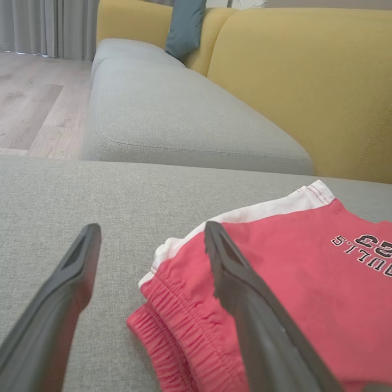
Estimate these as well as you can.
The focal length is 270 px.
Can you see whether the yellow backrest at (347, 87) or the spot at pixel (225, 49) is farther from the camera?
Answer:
It would be the spot at pixel (225, 49).
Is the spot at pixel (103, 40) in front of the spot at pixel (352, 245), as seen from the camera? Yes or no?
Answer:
No
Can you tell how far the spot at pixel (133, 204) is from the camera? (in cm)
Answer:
Roughly 29.0 cm from the viewpoint.
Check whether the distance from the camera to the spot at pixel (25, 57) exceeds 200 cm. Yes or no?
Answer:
Yes
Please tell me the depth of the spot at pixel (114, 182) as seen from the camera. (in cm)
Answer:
Roughly 32.8 cm from the viewpoint.
